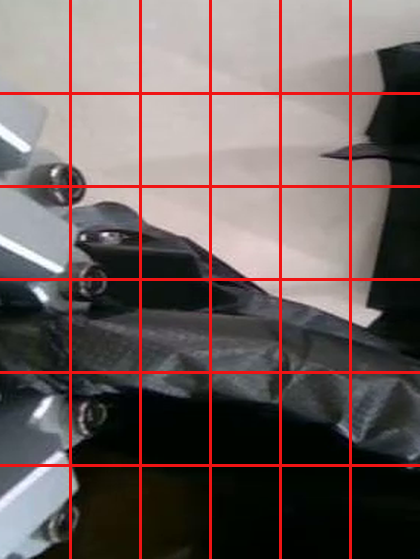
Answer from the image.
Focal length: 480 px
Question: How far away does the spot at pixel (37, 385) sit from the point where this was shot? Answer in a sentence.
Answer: In camera coordinates, the spot at pixel (37, 385) has a depth of 0.094m.

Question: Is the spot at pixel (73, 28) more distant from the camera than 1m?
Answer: No

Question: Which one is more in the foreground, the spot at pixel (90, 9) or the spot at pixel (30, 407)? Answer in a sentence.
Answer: Looking at the spot at pixel (90, 9) and the spot at pixel (30, 407), what sits nearer the lens is the spot at pixel (30, 407).

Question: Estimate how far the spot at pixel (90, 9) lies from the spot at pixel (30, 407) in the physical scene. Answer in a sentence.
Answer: The distance separating the spot at pixel (30, 407) and the spot at pixel (90, 9) is roughly 0.408m.

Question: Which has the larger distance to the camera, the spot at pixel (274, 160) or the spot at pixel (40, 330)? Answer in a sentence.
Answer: Of the spot at pixel (274, 160) and the spot at pixel (40, 330), the more distant from the viewpoint is the spot at pixel (274, 160).

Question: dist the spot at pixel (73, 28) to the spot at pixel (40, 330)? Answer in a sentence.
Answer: A straight line from the spot at pixel (73, 28) to the spot at pixel (40, 330) would be 0.405m long.

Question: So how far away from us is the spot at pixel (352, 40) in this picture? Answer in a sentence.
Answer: From the viewpoint of this photo, the spot at pixel (352, 40) is 0.349m away.

